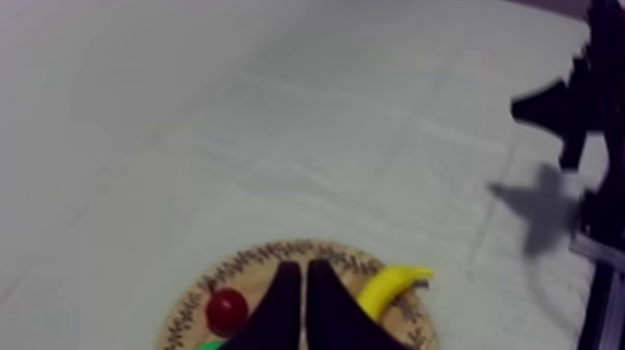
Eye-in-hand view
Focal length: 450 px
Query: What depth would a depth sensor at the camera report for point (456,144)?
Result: Approx. 0.675 m
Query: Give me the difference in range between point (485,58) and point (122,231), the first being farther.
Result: Approx. 0.192 m
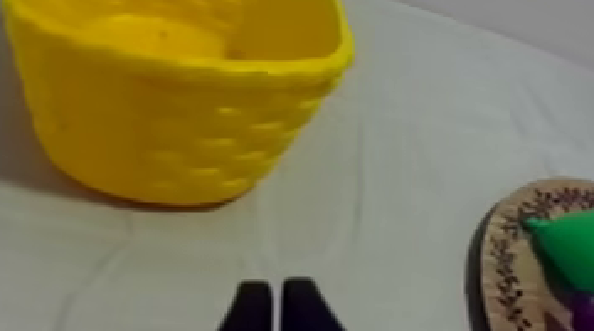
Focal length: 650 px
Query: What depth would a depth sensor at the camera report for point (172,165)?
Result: Approx. 0.346 m
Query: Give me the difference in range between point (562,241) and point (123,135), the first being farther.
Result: Approx. 0.102 m
